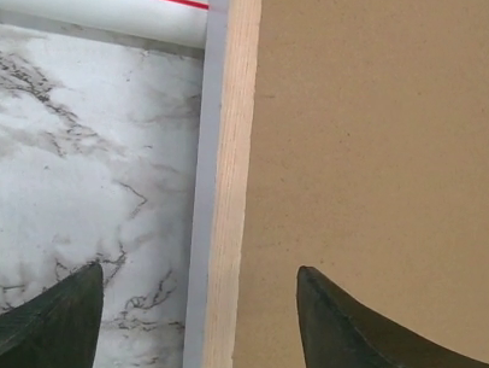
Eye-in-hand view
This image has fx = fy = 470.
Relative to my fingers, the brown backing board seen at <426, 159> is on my right.
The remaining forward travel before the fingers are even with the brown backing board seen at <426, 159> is 10.2 centimeters.
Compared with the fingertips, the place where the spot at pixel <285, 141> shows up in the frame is higher.
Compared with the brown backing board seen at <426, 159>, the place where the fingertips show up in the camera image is lower.
